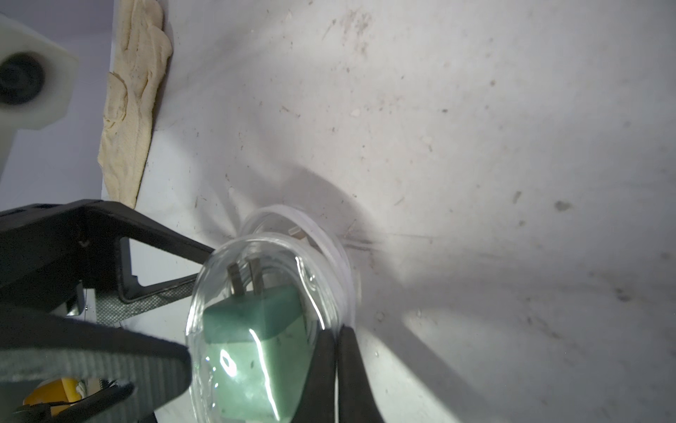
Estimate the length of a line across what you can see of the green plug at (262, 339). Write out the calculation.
Physical size ~ 4.5 cm
Opposite edges: (207, 345), (306, 336)
Apparent size = sqrt((306 - 207)**2 + (345 - 336)**2) = 99 px
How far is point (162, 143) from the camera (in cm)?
23.3
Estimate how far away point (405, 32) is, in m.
0.090
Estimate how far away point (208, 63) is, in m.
0.175
